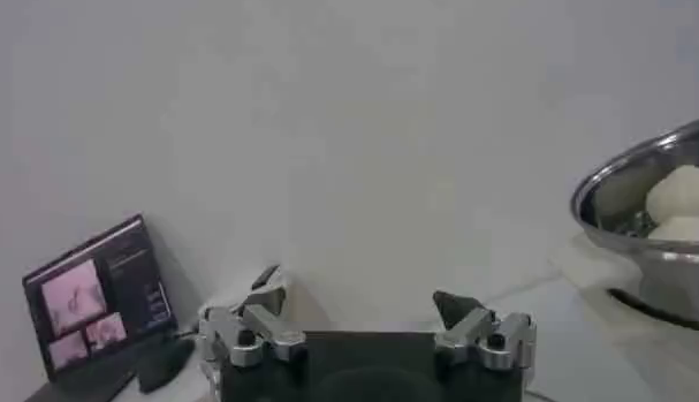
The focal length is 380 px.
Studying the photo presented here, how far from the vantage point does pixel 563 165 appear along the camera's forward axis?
0.622 metres

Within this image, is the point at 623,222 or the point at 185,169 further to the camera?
the point at 185,169

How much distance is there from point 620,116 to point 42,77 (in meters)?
1.106

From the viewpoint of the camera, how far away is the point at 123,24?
744 mm

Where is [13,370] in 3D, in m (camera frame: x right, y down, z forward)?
(-0.873, 0.440, 0.967)

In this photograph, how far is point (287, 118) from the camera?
0.704 m

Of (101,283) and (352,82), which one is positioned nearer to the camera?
(352,82)

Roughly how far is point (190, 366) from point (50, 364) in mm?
584

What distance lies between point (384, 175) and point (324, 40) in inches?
10.12

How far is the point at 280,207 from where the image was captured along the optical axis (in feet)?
2.433

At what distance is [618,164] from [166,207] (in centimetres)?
78.6

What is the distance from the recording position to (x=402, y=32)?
0.634 metres

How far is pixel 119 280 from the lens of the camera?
81.7 centimetres

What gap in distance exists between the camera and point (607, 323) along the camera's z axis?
0.342 meters

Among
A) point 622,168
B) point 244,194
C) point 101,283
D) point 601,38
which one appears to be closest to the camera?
point 622,168

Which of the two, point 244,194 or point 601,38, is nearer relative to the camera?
point 601,38

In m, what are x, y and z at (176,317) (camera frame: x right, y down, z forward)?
(-0.387, 0.260, 0.839)

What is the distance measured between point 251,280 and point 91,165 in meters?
0.439

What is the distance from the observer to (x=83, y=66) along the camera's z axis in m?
0.779

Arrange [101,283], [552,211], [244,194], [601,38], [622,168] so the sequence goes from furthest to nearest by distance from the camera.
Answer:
[101,283], [244,194], [552,211], [601,38], [622,168]

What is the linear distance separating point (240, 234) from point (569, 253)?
59.6cm

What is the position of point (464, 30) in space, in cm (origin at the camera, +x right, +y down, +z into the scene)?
(18.4, -27.3, 61.2)

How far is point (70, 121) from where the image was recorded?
0.809 m
